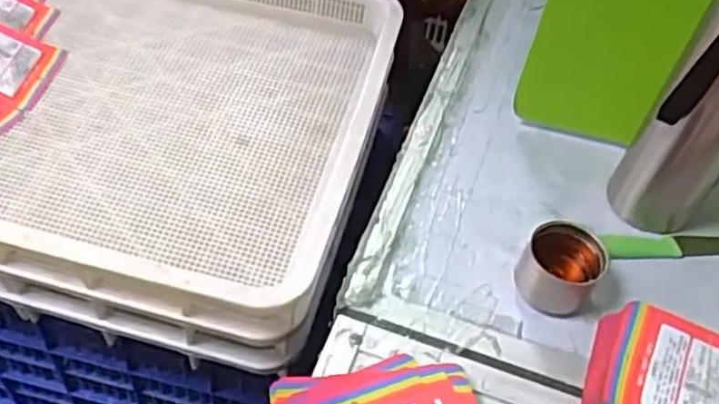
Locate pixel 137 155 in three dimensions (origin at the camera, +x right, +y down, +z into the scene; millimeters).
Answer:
(-249, -51, 787)

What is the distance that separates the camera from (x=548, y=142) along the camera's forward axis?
72.7 centimetres

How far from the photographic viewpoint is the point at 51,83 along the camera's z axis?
2.779 ft

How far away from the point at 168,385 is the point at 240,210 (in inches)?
12.56

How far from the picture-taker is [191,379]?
0.900m

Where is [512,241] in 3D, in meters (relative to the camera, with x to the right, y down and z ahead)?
(0.133, 0.035, 0.642)

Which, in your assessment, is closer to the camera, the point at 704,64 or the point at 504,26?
the point at 704,64

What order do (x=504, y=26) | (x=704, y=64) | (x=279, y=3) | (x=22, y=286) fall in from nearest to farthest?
(x=704, y=64) < (x=22, y=286) < (x=504, y=26) < (x=279, y=3)

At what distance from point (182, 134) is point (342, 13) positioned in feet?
0.935

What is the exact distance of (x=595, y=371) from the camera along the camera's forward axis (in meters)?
0.555

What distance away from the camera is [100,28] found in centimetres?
91.4

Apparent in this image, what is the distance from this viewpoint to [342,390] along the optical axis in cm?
51.5

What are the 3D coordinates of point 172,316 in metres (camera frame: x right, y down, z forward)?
(-0.185, 0.113, 0.690)

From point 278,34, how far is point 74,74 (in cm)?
26.0

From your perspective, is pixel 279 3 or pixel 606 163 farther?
pixel 279 3

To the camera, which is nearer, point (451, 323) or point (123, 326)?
point (451, 323)

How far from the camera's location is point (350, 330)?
57.6 cm

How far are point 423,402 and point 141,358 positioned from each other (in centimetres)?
49.0

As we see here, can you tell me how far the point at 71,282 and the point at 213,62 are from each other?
0.340 metres

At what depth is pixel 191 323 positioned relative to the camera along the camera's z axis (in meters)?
0.692

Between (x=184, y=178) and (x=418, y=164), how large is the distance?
0.849ft

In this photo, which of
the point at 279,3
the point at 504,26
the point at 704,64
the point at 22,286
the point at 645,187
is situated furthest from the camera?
the point at 279,3

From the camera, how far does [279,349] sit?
72.8 centimetres
